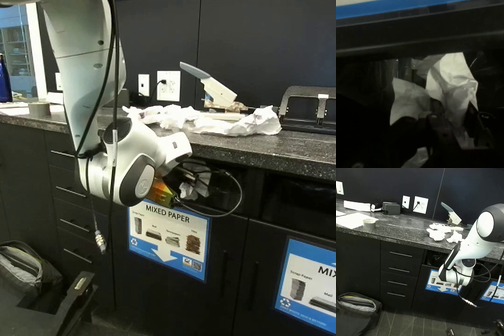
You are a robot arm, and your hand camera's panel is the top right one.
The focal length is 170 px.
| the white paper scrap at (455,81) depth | 156mm |
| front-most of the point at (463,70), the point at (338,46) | the point at (338,46) |
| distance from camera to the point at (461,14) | 113mm |
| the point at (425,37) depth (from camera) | 113mm |
